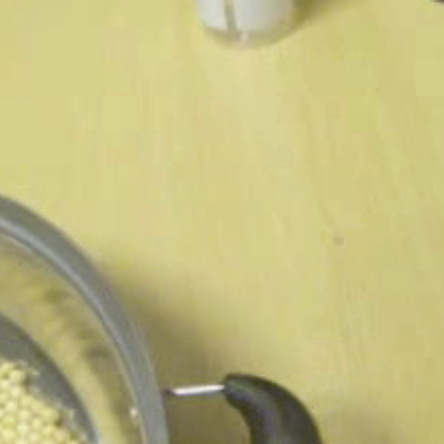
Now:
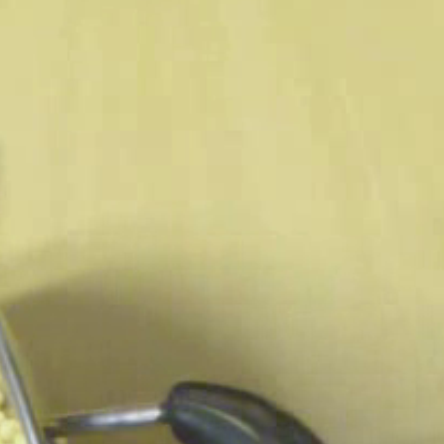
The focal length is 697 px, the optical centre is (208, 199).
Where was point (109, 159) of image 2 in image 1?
out of view
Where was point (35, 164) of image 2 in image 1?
out of view
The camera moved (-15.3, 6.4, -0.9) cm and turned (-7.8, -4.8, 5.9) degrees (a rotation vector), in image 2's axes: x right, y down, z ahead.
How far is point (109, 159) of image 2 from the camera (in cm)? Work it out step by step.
Match in image 1: out of view, so can't triangulate
Depth ≈ 36.9 cm
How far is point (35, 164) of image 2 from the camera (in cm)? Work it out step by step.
Match in image 1: out of view, so can't triangulate
Depth ≈ 38.3 cm
